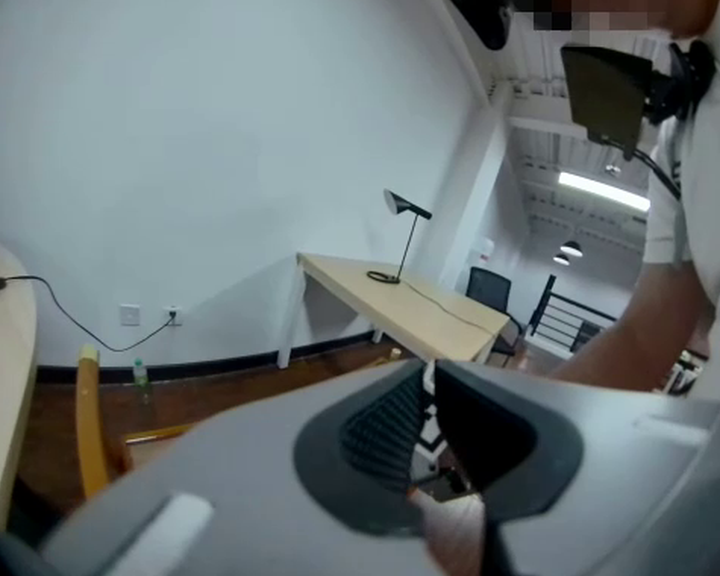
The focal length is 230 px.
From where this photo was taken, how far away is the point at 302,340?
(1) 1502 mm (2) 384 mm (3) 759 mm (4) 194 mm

(1)

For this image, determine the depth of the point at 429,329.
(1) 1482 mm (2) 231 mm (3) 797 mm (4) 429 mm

(3)

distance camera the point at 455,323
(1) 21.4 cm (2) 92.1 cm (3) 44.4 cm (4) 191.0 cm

(2)

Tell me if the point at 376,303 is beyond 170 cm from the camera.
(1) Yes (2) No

(2)

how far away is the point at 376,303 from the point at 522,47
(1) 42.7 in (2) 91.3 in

(2)

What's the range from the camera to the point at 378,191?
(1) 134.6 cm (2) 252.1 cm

(1)

